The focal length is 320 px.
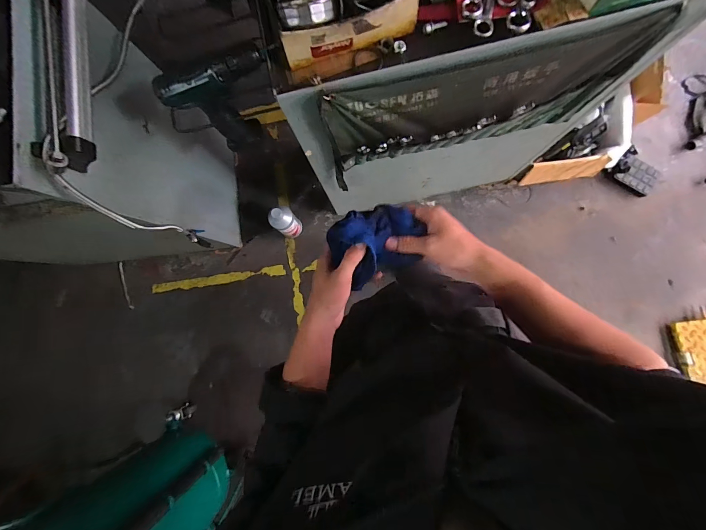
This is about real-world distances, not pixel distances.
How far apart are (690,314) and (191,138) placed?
202.9cm

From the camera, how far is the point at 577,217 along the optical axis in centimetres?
141.4

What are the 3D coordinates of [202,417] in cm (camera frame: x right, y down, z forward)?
(-66.0, 67.0, 141.3)

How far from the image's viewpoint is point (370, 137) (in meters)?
0.64

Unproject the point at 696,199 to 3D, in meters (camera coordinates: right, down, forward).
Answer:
(1.477, -0.284, 1.385)

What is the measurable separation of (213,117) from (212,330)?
1.16 m

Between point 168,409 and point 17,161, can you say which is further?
point 168,409

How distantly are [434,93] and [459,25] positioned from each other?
9.5 cm

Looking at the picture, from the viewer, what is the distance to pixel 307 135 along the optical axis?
2.078 feet

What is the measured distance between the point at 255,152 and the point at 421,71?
1.07 meters

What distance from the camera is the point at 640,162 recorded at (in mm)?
1363

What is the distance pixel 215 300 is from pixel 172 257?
28.8 centimetres

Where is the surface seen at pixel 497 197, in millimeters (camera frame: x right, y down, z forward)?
(645, -300, 1441)

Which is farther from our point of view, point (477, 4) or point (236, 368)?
point (236, 368)

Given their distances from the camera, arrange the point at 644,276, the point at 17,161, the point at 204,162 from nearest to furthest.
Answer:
1. the point at 17,161
2. the point at 204,162
3. the point at 644,276

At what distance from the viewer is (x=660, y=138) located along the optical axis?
1.40 meters

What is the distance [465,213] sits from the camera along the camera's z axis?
1.47m

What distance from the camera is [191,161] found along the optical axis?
40.91 inches

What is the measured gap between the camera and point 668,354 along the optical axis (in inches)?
52.98

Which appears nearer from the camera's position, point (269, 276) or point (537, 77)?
point (537, 77)

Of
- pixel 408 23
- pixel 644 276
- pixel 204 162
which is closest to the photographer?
pixel 408 23

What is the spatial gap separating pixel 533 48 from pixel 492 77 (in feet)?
0.21

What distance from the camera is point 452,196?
4.798 ft
